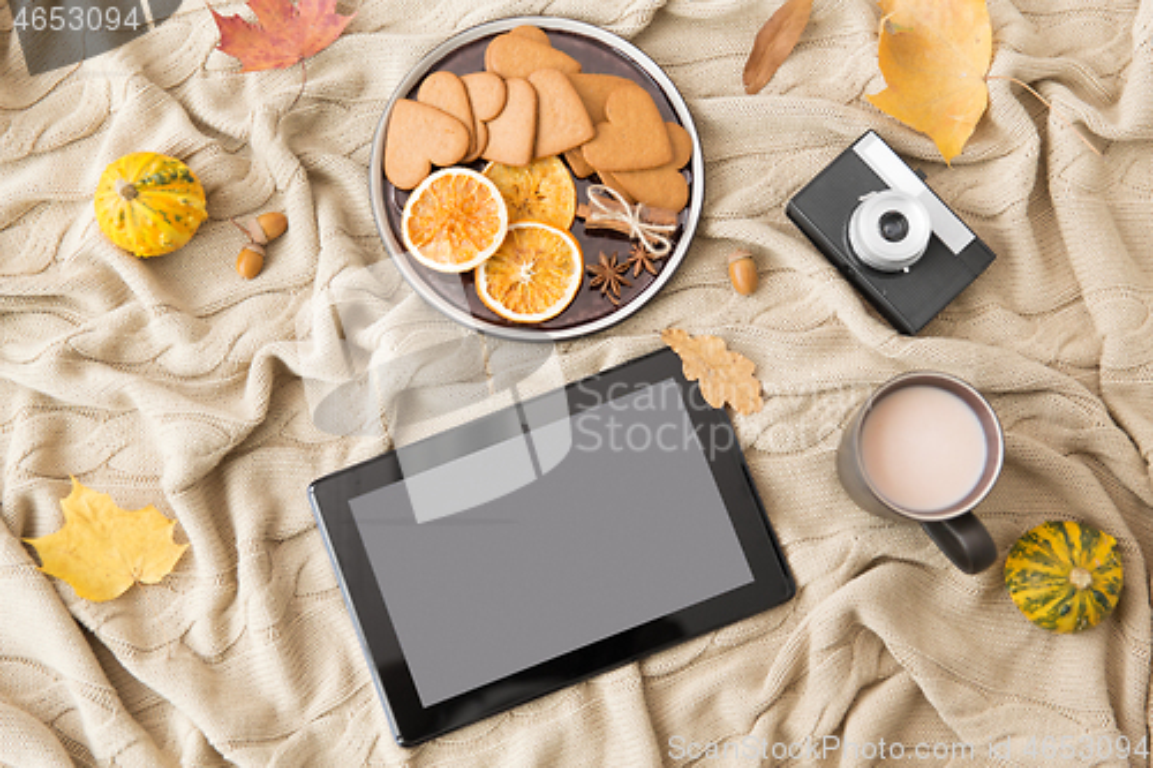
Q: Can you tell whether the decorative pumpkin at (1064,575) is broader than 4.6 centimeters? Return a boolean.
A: True
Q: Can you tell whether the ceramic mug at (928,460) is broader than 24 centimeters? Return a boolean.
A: False
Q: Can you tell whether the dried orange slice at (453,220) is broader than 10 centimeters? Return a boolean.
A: False
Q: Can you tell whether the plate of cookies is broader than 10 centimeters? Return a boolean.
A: True
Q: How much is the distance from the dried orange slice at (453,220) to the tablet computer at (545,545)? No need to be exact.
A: 21 centimeters.
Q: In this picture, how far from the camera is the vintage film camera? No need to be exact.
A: 56 centimeters.
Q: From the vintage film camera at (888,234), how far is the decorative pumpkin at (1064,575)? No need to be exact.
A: 23 centimeters.
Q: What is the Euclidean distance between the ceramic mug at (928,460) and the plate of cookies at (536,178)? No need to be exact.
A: 29 centimeters.
